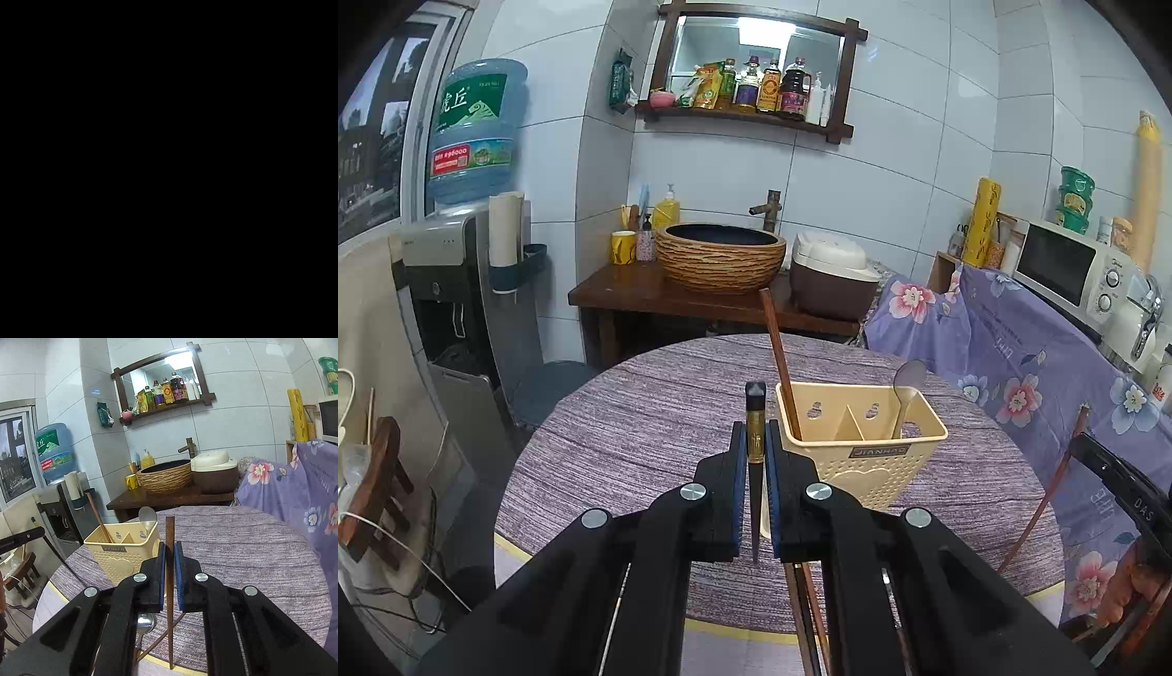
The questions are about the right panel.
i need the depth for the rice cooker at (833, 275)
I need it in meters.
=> ~0.716 m
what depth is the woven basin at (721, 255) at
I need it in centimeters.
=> ~74.5 cm
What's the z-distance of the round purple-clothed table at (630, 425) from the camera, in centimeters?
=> ~38.8 cm
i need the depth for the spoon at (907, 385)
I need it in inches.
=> ~10.6 in
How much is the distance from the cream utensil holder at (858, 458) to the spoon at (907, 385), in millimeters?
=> ~92 mm
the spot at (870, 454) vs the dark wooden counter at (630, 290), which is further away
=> The dark wooden counter at (630, 290)
